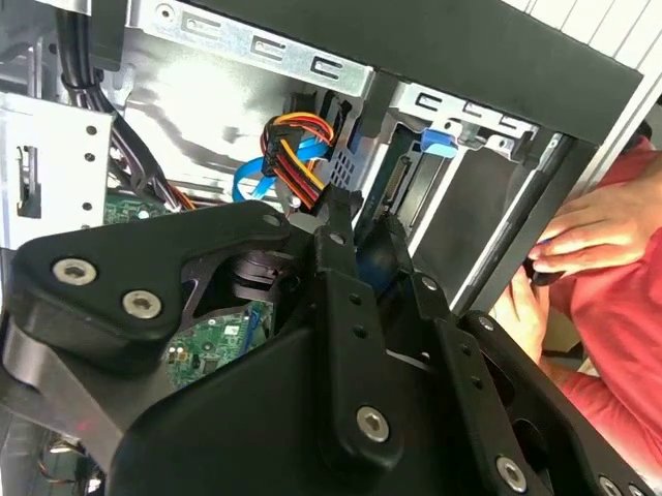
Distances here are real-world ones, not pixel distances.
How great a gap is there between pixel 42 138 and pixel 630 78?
24.7 centimetres

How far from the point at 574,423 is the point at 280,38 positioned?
0.455ft

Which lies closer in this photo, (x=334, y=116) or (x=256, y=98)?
(x=334, y=116)

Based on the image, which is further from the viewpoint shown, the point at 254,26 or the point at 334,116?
the point at 334,116

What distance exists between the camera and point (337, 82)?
15.3 cm

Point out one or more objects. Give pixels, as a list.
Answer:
- blue cable [239,176]

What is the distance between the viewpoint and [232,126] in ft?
1.045

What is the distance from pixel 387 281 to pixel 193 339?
322 millimetres

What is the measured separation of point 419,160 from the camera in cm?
20.3

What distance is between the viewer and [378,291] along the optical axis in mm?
135

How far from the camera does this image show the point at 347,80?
0.153 metres

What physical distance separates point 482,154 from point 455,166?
0.064m

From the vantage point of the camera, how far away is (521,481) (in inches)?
2.53

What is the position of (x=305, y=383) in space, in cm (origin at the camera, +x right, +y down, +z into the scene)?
(-0.4, 2.5, 7.4)

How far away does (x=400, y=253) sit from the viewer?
13.6cm

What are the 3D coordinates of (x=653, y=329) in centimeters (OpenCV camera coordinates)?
(48.1, 12.3, 60.2)

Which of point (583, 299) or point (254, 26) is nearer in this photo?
point (254, 26)

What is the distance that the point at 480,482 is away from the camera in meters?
0.062
